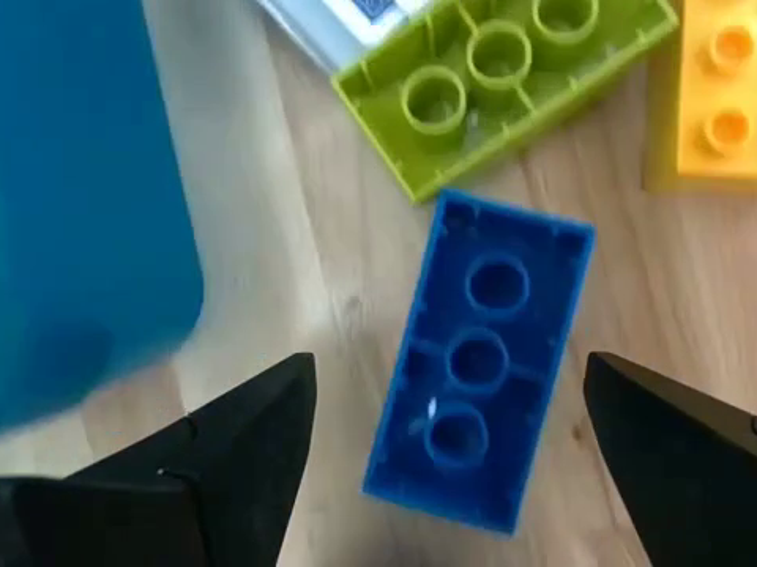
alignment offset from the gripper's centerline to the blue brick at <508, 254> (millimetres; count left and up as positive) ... -10, 26
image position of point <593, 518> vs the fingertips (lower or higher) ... lower
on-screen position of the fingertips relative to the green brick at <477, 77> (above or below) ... below
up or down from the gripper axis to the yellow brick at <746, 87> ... up
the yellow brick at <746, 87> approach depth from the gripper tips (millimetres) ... 12
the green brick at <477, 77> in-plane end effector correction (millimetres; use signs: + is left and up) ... -3, 60
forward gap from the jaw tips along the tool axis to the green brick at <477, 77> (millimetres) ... 14
